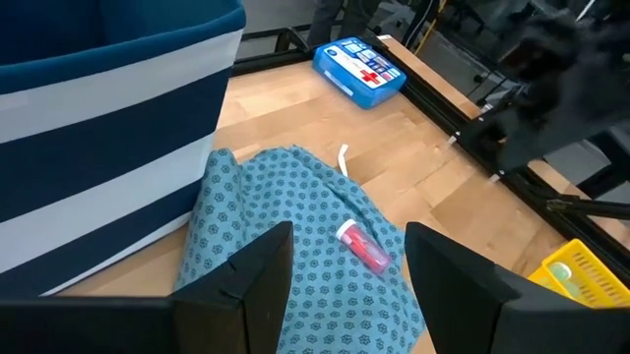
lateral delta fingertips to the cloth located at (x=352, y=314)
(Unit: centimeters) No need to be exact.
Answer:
I need to move sideways to line up with the cloth located at (x=352, y=314), and the move is 2cm right.
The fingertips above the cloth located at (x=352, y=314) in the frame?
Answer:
Yes.
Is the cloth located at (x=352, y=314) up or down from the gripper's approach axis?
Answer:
In the gripper's own frame, pointing straight at the cloth located at (x=352, y=314) requires the gripper to move down.
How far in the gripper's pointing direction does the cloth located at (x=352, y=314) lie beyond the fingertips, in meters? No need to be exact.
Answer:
Only counting the approach direction, the cloth located at (x=352, y=314) is forward of the fingertip plane by 0.15m.
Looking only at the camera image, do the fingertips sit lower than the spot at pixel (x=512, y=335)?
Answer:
No.
